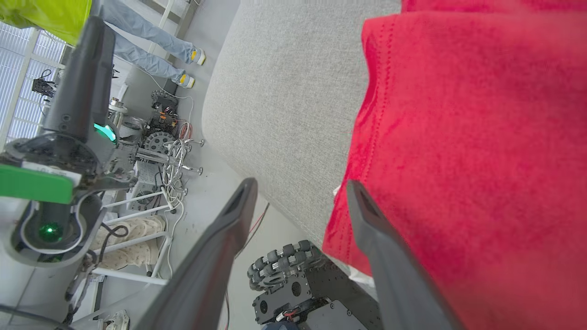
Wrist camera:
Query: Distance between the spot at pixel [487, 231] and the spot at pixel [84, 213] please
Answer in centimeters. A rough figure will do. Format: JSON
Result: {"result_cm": 29}
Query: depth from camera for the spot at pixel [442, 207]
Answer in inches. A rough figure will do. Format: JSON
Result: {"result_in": 5}
